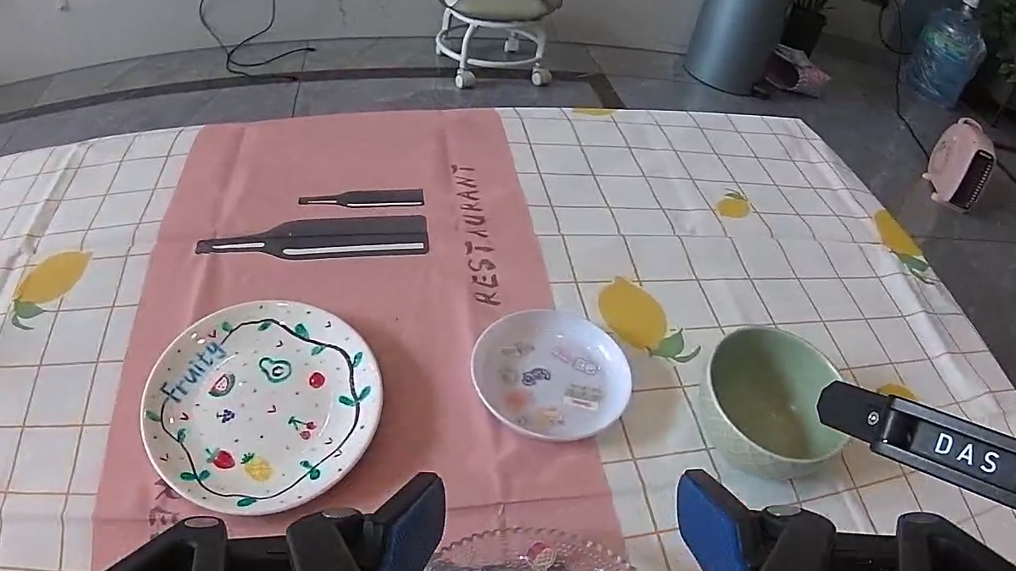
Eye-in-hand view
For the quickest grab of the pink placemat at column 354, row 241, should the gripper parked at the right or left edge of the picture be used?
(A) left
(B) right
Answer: (A)
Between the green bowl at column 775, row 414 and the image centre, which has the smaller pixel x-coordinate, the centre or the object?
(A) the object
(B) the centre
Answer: (B)
